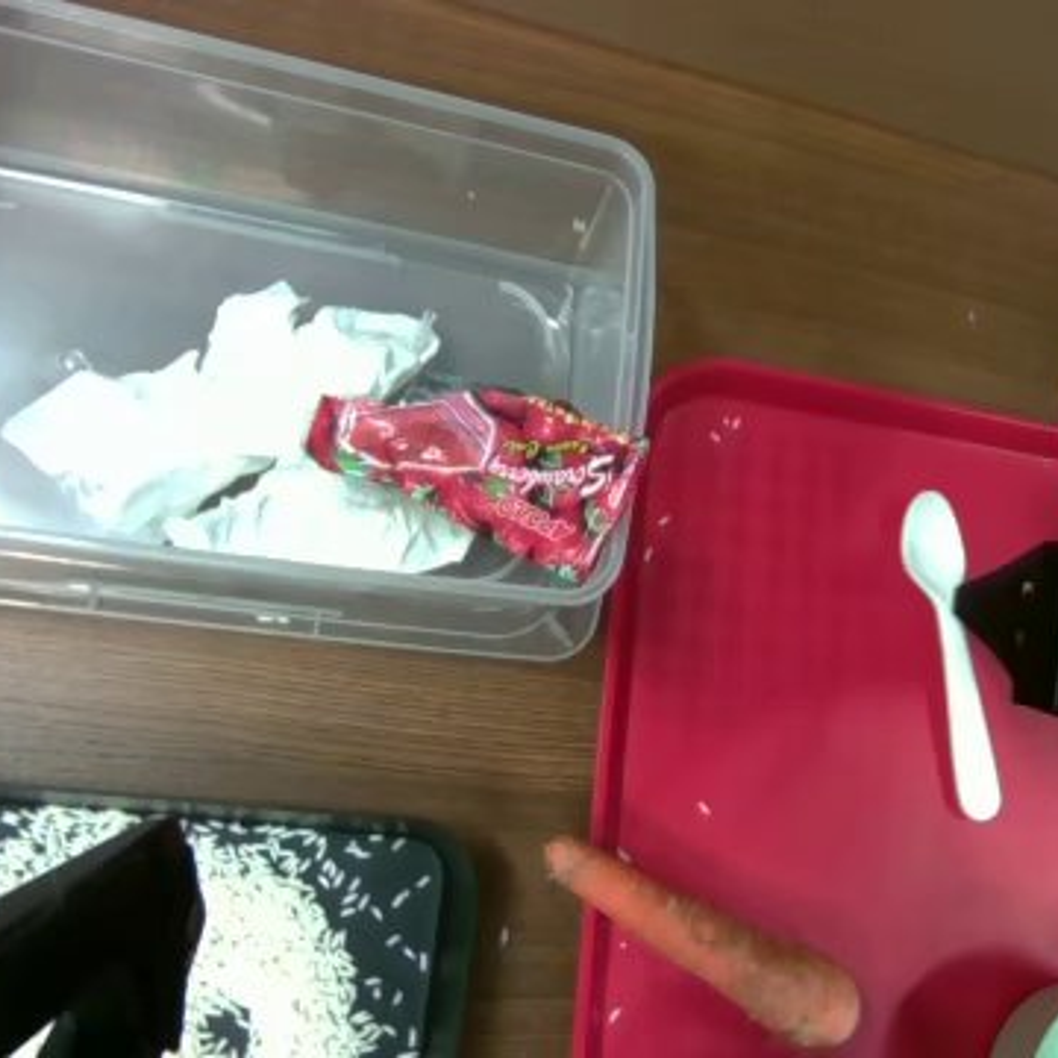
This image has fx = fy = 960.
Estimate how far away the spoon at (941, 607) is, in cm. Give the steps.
Actual size ≈ 16.0 cm
Opposite edges: (923, 492), (974, 817)
Size in the image = √((974 − 923)² + (817 − 492)²) = 329 px
Distance from the camera = focal length × actual size / size in the image = 960 × 16.0 / 329 = 46.7 cm
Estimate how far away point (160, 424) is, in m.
0.364
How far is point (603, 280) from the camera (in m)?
0.409
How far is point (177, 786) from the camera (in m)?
0.368
